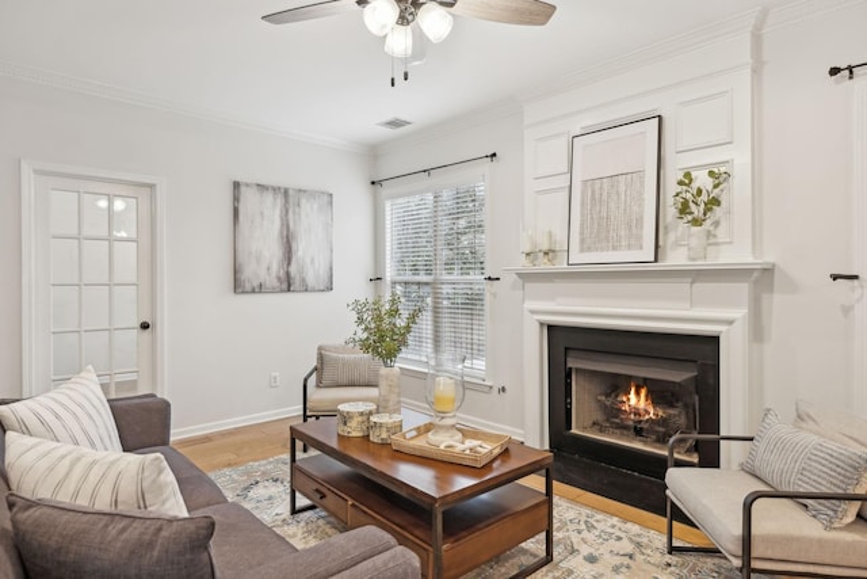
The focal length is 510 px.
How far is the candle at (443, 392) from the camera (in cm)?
235.9
